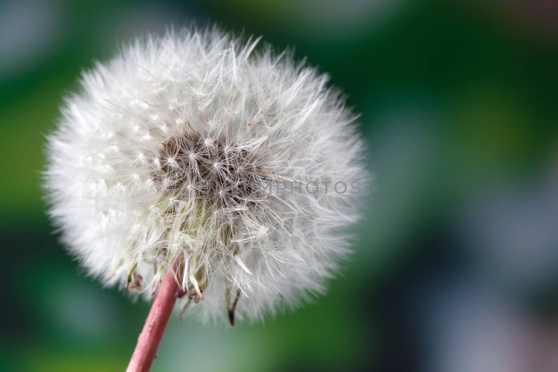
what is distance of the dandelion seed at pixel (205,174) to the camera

~6.1 centimeters

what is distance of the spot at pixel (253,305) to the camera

~7.3 centimeters

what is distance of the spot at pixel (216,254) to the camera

~6.1 centimeters

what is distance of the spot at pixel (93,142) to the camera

~6.5 centimeters

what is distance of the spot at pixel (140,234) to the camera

~6.1 centimeters

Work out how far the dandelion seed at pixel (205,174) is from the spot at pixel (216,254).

~1.0 centimeters

